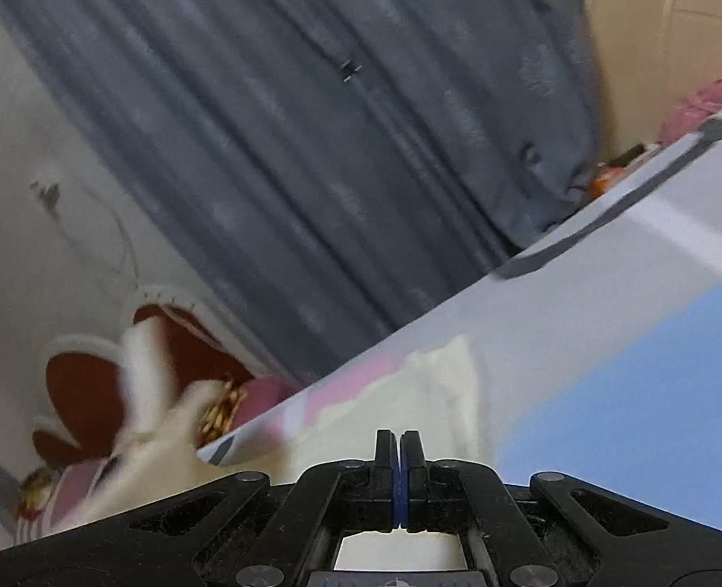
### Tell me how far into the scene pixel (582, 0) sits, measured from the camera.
86.5 centimetres

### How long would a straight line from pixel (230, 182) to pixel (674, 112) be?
118.3 centimetres

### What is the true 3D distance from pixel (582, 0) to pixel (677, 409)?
110.2 centimetres

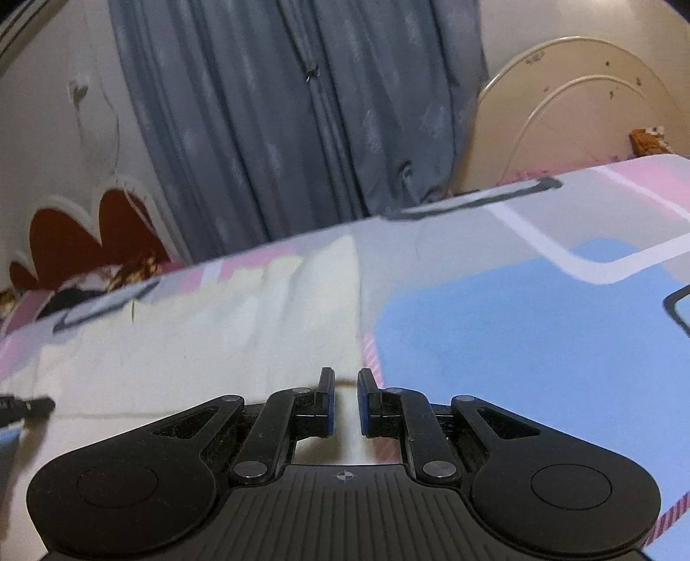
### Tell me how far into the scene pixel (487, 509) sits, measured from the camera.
4.2 centimetres

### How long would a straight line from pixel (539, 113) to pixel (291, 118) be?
98.3 centimetres

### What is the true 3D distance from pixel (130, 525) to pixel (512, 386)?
17.0 centimetres

